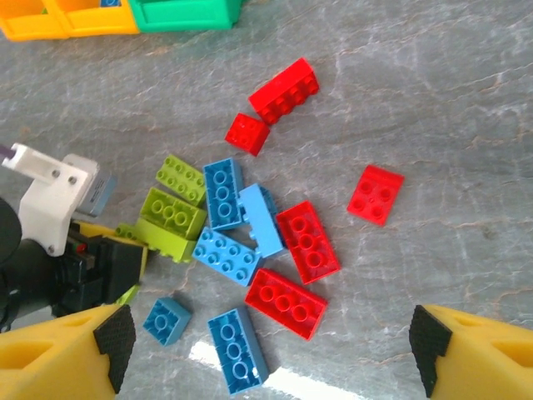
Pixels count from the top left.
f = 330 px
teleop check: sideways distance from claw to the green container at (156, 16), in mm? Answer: 127 mm left
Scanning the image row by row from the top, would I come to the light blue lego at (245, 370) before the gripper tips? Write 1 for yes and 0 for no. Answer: 0
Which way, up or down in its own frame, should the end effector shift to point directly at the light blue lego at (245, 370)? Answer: down
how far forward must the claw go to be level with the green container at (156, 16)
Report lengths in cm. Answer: 34.2 cm
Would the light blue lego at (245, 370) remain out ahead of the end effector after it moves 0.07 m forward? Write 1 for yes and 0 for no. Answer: 1
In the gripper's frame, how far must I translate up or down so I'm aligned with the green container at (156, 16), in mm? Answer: 96 mm up
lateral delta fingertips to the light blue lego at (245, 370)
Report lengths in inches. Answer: 0.9 in left
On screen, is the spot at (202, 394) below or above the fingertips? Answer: below
